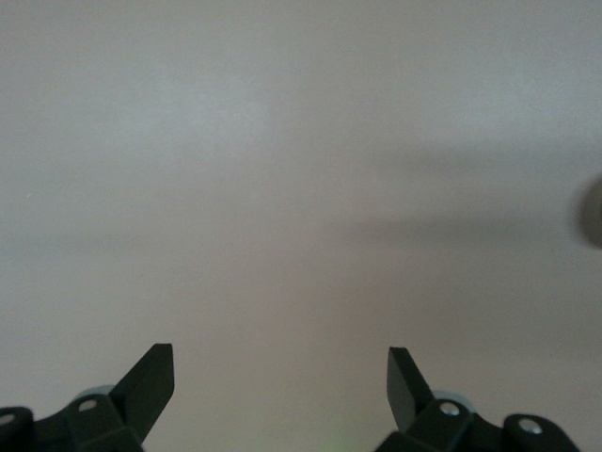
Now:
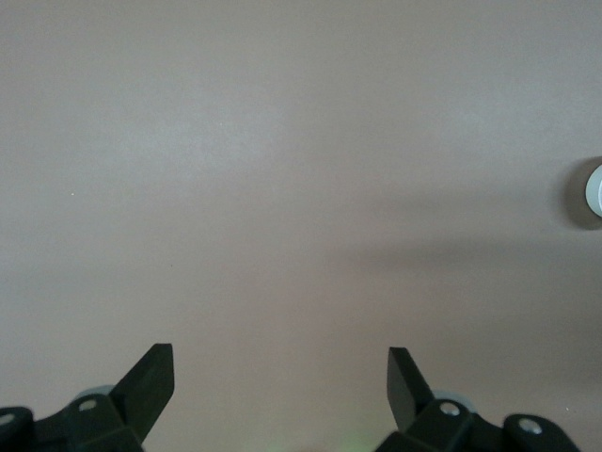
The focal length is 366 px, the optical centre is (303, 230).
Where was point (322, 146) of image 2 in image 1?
[308, 150]
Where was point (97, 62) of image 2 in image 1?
[46, 43]
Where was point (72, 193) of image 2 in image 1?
[27, 194]
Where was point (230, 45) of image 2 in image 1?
[203, 28]
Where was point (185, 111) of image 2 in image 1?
[151, 105]
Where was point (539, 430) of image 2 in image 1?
on the gripper
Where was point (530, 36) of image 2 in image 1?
[558, 26]
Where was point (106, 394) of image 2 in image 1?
on the gripper
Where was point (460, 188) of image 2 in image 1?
[463, 203]
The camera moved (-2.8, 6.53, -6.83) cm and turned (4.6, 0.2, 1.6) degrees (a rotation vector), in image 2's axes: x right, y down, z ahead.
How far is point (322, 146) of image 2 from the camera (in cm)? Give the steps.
In image 1: (308, 150)
Lens distortion: small
Corrected for the turn = (308, 150) rotated by (-4.6, -0.2, -1.6) degrees = (305, 180)
Parallax in y = 180 - 146 = 34 px
Pixels from centre = 180 - 230 = -50 px
Depth = (focal length * move down - pixels from centre * move ahead) / parallax = (366 * 6.53 - (-50) * (-6.83)) / 34 = (2389.98 - 341.5) / 34 = 2048.48 / 34 = 60.2 cm
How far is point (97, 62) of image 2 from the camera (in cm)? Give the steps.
In image 1: (46, 43)
Lens distortion: small
Corrected for the turn = (46, 43) rotated by (-4.6, -0.2, -1.6) degrees = (49, 85)
Parallax in x = 49 - 97 = -48 px
Pixels from centre = 49 - 303 = -254 px
Depth = (focal length * move right - pixels from centre * move ahead) / parallax = (366 * (-2.8) - (-254) * (-6.83)) / (-48) = (-1024.8 - 1734.82) / (-48) = -2759.62 / (-48) = 57.5 cm
